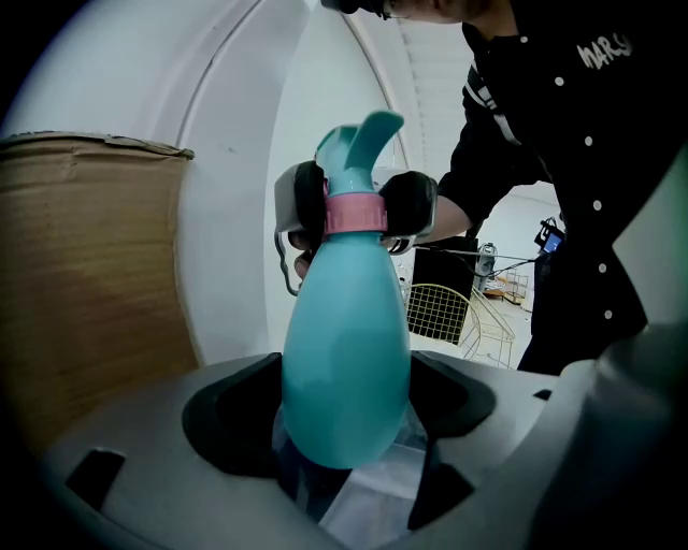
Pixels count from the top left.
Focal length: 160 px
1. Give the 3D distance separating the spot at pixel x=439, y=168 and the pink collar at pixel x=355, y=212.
Roughly 3247 mm in a straight line.
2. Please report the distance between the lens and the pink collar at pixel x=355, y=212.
It's roughly 61 mm from the lens.
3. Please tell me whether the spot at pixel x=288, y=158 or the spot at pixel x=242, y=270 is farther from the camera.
The spot at pixel x=288, y=158 is further.
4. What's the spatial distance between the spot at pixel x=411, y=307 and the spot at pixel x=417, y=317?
Straight line: 76 mm.
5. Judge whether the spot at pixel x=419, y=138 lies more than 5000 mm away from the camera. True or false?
false
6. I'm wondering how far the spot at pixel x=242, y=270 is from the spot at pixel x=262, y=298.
Looks like 47 mm.
